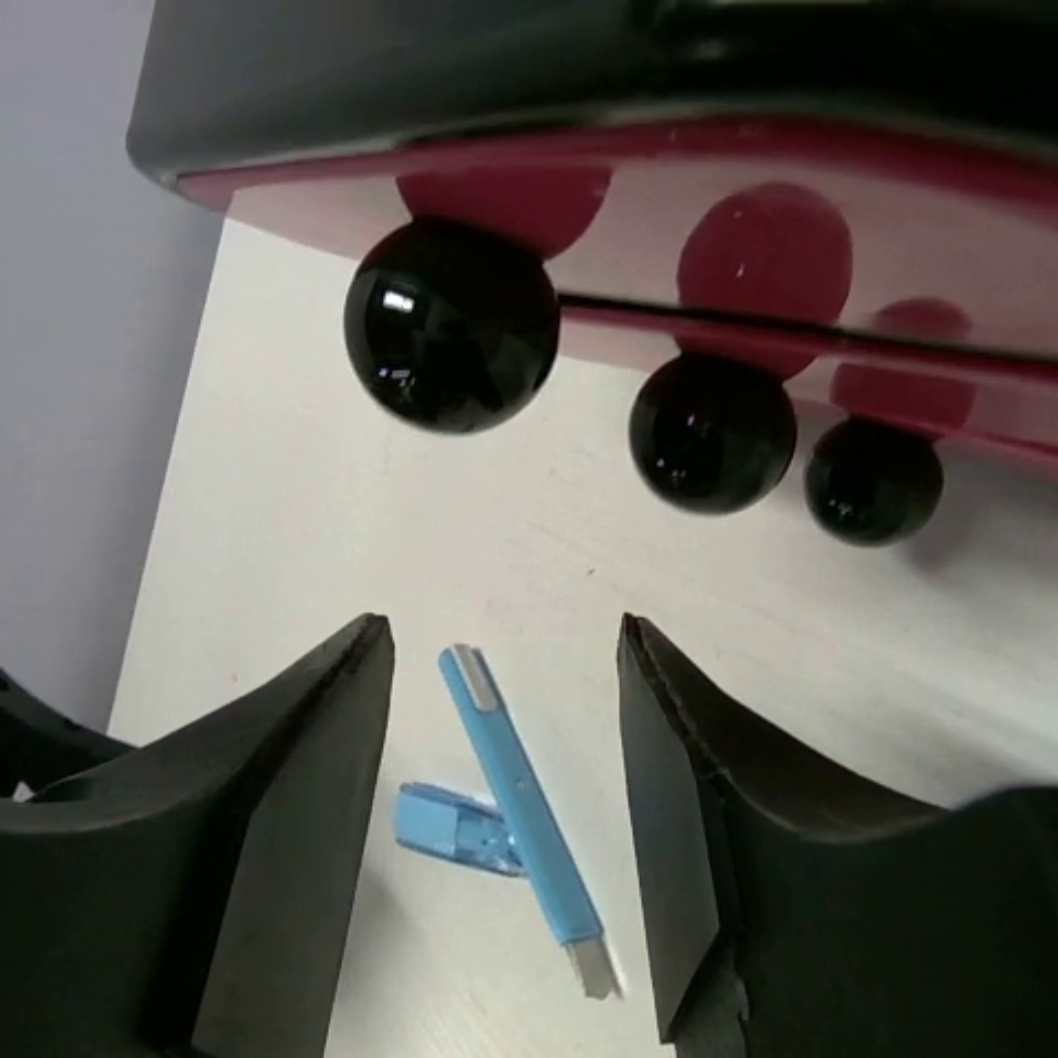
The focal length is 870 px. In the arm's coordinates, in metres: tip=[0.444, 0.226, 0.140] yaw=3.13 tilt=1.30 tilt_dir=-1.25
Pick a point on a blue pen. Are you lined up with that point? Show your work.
Blue pen: at (530, 818)
Going straight down, the gripper lands at: (874, 685)
Offset right in the picture: about -0.134 m
Offset up in the picture: about -0.039 m
Picture right, in the arm's axes = (cos(yaw), sin(yaw)) = (cos(3.13), sin(3.13)) = (-1.000, 0.012)
Picture up, in the arm's axes = (-sin(yaw), cos(yaw)) = (-0.012, -1.000)
Move = offset right * picture right + offset up * picture up = -0.134 * (-1.000, 0.012) + (-0.039) * (-0.012, -1.000) = (0.134, 0.037) m
Target = tip + move = (0.444, 0.226) + (0.134, 0.037) = (0.578, 0.263) m
Distance to move = sqrt(0.134^2 + 0.037^2) = 0.139 m
Lined up (within 0.02 m)? 0.139 >= 0.02, so no
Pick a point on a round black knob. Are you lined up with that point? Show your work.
Round black knob: at (455, 325)
Going straight down, the gripper lands at: (874, 685)
Offset right in the picture: about 0.039 m (as if seen from straight overhead; perspective puts the point's pixel left of the landing spot)
Offset up in the picture: about 0.029 m
Picture right, in the arm's axes = (cos(yaw), sin(yaw)) = (cos(3.13), sin(3.13)) = (-1.000, 0.012)
Picture up, in the arm's axes = (-sin(yaw), cos(yaw)) = (-0.012, -1.000)
Move = offset right * picture right + offset up * picture up = 0.039 * (-1.000, 0.012) + 0.029 * (-0.012, -1.000) = (-0.039, -0.029) m
Target = tip + move = (0.444, 0.226) + (-0.039, -0.029) = (0.405, 0.197) m
Distance to move = sqrt((-0.039)^2 + (-0.029)^2) = 0.049 m
Lined up (within 0.02 m)? 0.049 >= 0.02, so no
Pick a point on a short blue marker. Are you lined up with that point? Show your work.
Short blue marker: at (448, 827)
Going straight down, the gripper lands at: (874, 685)
Offset right in the picture: about -0.182 m
Offset up in the picture: about -0.044 m
Picture right, in the arm's axes = (cos(yaw), sin(yaw)) = (cos(3.13), sin(3.13)) = (-1.000, 0.012)
Picture up, in the arm's axes = (-sin(yaw), cos(yaw)) = (-0.012, -1.000)
Move = offset right * picture right + offset up * picture up = -0.182 * (-1.000, 0.012) + (-0.044) * (-0.012, -1.000) = (0.183, 0.042) m
Target = tip + move = (0.444, 0.226) + (0.183, 0.042) = (0.627, 0.268) m
Distance to move = sqrt(0.183^2 + 0.042^2) = 0.188 m
Lined up (within 0.02 m)? 0.188 >= 0.02, so no
